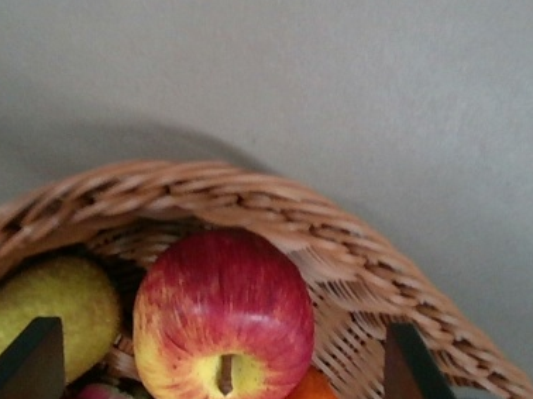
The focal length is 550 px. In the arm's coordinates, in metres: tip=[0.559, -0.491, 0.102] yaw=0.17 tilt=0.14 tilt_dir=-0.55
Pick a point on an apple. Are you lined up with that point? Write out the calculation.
Apple: at (222, 309)
Going straight down, the gripper lands at: (222, 315)
Gap right in the image: about 0.000 m
Gap up in the image: about 0.001 m
Image right, in the arm's axes = (cos(yaw), sin(yaw)) = (cos(0.17), sin(0.17)) = (0.986, 0.169)
Image up, in the arm's axes = (-sin(yaw), cos(yaw)) = (-0.169, 0.986)
Move = gap right * image right + gap up * image up = 0.000 * (0.986, 0.169) + 0.001 * (-0.169, 0.986) = (0.000, 0.001) m
New position = tip + move = (0.559, -0.491) + (0.000, 0.001) = (0.559, -0.490) m
Length of the move = sqrt(0.000^2 + 0.001^2) = 0.001 m
Lined up (within 0.02 m)? 0.001 < 0.02, so yes
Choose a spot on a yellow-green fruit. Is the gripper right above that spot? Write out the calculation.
Yellow-green fruit: at (68, 288)
Going straight down, the gripper lands at: (222, 315)
Gap right in the image: about -0.056 m
Gap up in the image: about 0.004 m
Image right, in the arm's axes = (cos(yaw), sin(yaw)) = (cos(0.17), sin(0.17)) = (0.986, 0.169)
Image up, in the arm's axes = (-sin(yaw), cos(yaw)) = (-0.169, 0.986)
Move = gap right * image right + gap up * image up = -0.056 * (0.986, 0.169) + 0.004 * (-0.169, 0.986) = (-0.056, -0.006) m
New position = tip + move = (0.559, -0.491) + (-0.056, -0.006) = (0.503, -0.497) m
Length of the move = sqrt((-0.056)^2 + (-0.006)^2) = 0.056 m
Lined up (within 0.02 m)? 0.056 >= 0.02, so no
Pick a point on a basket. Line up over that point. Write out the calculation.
Basket: at (124, 210)
Going straight down, the gripper lands at: (222, 315)
Gap right in the image: about -0.033 m
Gap up in the image: about 0.035 m
Image right, in the arm's axes = (cos(yaw), sin(yaw)) = (cos(0.17), sin(0.17)) = (0.986, 0.169)
Image up, in the arm's axes = (-sin(yaw), cos(yaw)) = (-0.169, 0.986)
Move = gap right * image right + gap up * image up = -0.033 * (0.986, 0.169) + 0.035 * (-0.169, 0.986) = (-0.038, 0.029) m
New position = tip + move = (0.559, -0.491) + (-0.038, 0.029) = (0.521, -0.462) m
Length of the move = sqrt((-0.038)^2 + 0.029^2) = 0.048 m
Lined up before the move (within 0.02 m)? 0.048 >= 0.02, so no
